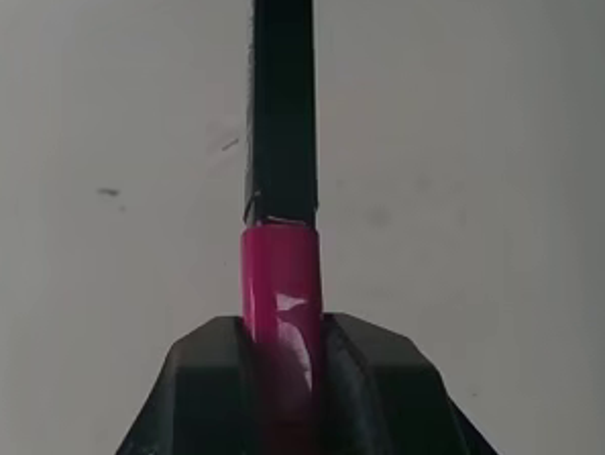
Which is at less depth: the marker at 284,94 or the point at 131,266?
That would be the marker at 284,94.
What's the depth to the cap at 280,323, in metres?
The camera is 0.095 metres from the cap at 280,323.
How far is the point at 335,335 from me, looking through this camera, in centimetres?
Roughly 9.2 centimetres from the viewpoint.
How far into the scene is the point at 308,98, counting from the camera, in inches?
It's 4.4 inches away.
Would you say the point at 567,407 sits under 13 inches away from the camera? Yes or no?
yes
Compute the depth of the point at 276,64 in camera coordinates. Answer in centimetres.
Looks like 11.5 centimetres.
